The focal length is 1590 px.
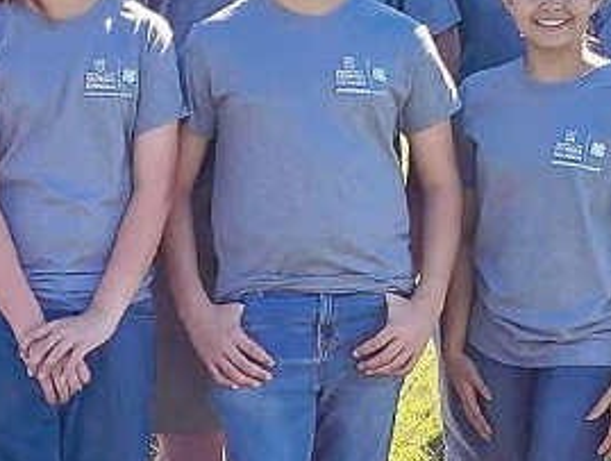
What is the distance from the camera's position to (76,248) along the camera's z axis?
3.35 m

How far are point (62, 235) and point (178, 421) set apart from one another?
0.82m

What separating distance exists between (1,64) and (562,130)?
4.09 feet

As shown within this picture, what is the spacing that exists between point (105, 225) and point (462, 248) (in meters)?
0.88

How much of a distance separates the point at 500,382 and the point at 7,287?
1164mm

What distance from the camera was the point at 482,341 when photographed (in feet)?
12.2

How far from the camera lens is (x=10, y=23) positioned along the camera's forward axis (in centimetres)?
336

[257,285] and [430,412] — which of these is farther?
[430,412]

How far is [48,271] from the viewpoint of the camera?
11.0 feet

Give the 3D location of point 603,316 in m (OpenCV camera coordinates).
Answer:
(0.66, 0.19, 3.61)

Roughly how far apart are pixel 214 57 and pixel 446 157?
0.57m

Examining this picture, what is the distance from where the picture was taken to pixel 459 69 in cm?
413

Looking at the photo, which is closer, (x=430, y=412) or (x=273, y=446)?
(x=273, y=446)

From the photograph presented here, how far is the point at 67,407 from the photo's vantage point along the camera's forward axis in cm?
340

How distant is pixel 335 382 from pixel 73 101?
84 cm

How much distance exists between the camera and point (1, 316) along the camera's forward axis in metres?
3.34

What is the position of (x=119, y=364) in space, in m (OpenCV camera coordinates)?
(-0.40, 0.29, 3.39)

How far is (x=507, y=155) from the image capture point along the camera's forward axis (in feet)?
11.8

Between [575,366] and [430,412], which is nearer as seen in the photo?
[575,366]

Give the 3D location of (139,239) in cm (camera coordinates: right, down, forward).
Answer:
(-35, 2, 338)

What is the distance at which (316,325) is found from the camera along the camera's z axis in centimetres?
346
